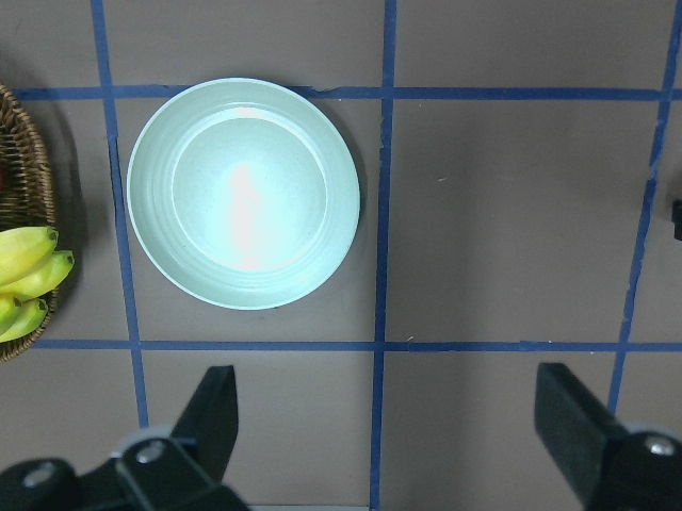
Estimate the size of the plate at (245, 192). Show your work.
Real size ~ 19.6 cm
Edge pixels: (127, 194), (358, 194)
Size in pixels = 358 - 127 = 231 px
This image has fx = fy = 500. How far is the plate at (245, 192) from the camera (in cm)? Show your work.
Distance from the camera = focal length * real size / size in pixels = 500 * 19.6 / 231 = 42.4 cm
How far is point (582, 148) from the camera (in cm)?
43.7
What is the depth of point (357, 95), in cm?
42.4
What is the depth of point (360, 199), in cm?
44.6
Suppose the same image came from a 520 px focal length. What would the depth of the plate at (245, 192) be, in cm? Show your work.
Distance from the camera = focal length * real size / size in pixels = 520 * 19.6 / 231 = 44.1 cm
